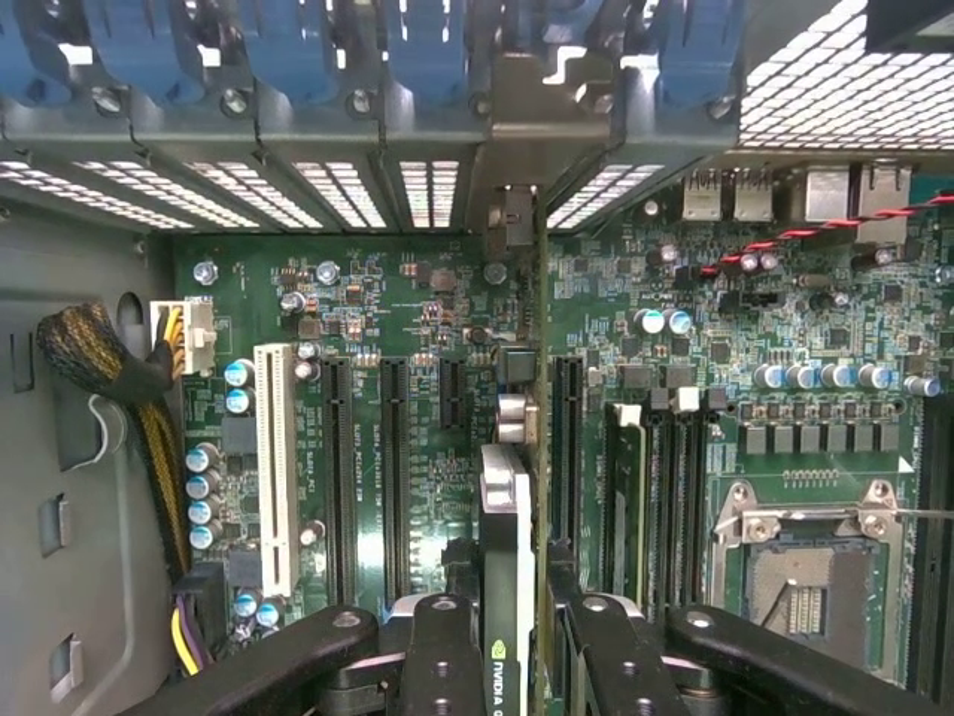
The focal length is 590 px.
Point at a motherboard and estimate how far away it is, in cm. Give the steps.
Location: (734, 424)
Opposite edges: (185, 424), (920, 448)
Apparent span = √((920 - 185)² + (448 - 424)²) = 735 px
True span ≈ 27.5 cm
Distance from the camera = focal length × true span / apparent span = 590 × 27.5 / 735 = 22.1 cm
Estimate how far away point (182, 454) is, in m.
0.204
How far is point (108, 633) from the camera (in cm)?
17.2
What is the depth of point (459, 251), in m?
0.208
